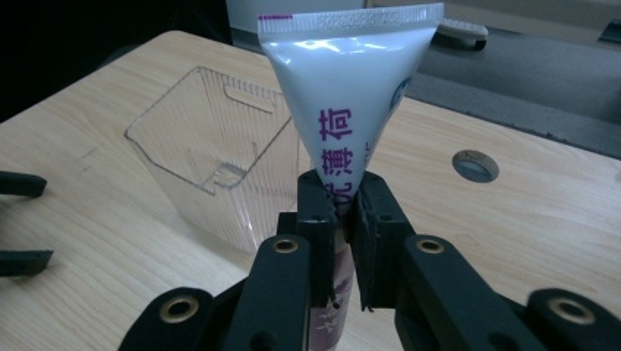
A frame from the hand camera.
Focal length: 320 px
**Question:** Estimate the distance between the camera and the white tube at pixel column 344, row 95.
**Answer:** approx. 8 centimeters

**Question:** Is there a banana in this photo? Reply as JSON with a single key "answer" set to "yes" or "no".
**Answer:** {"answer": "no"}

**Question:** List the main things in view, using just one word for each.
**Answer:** tube, box, table, gripper

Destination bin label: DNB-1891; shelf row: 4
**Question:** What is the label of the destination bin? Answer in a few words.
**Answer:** DNB-1891

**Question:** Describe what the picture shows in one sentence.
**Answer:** A black gripper holds a white tube with purple writing above a light wooden table, with an empty clear plastic box behind it.

